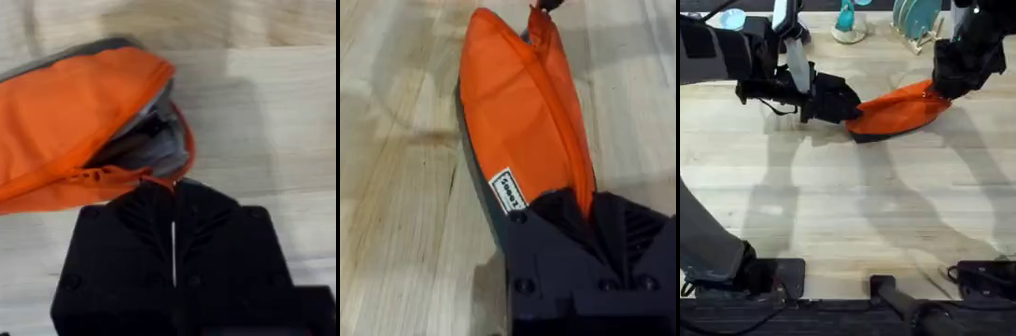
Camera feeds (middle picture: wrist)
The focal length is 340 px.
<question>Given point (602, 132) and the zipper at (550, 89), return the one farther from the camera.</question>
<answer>point (602, 132)</answer>
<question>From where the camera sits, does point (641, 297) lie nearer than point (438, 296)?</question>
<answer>Yes</answer>
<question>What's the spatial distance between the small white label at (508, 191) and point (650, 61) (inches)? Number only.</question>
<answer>12.0</answer>
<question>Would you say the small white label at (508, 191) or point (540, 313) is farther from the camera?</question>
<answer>small white label at (508, 191)</answer>
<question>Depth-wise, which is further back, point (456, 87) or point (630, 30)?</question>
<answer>point (630, 30)</answer>
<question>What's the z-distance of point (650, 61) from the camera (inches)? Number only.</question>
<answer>16.4</answer>
